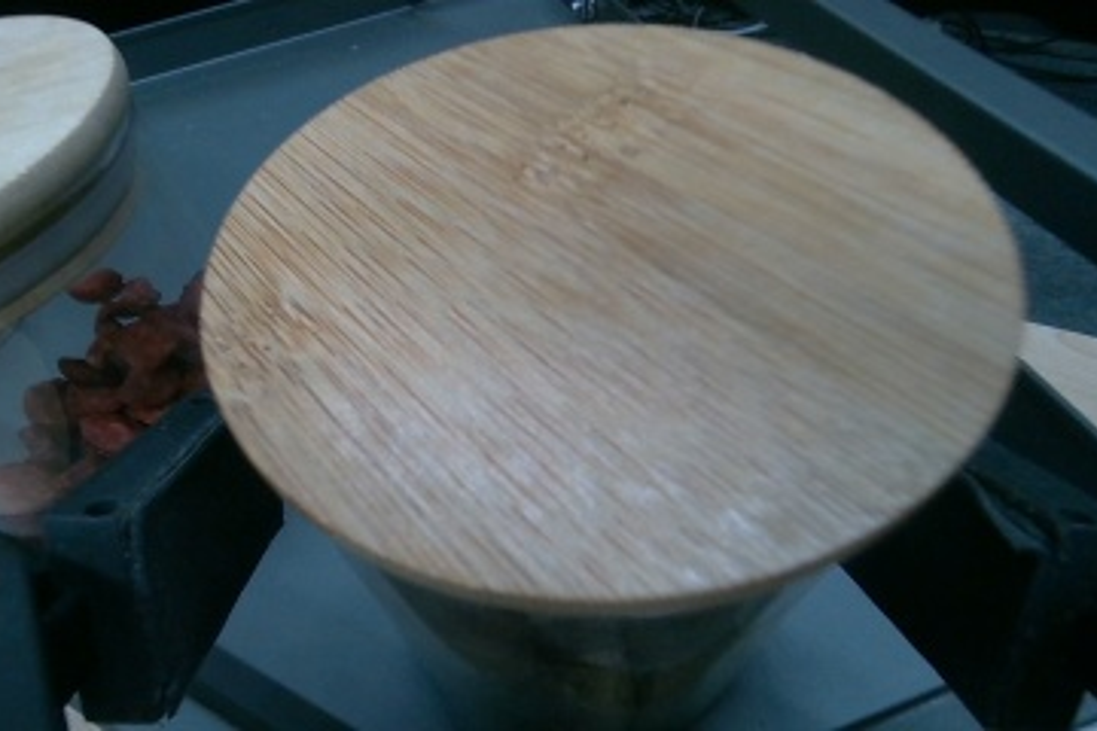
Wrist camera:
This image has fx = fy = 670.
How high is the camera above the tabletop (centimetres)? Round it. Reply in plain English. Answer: The lens's height over the tabletop is 13 centimeters.
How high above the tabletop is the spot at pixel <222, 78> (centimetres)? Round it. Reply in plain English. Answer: Measured up from the tabletop, the spot at pixel <222, 78> is at 0 centimeters.
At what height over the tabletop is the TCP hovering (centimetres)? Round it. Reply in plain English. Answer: The tool tip's height over the tabletop is 3 centimeters.
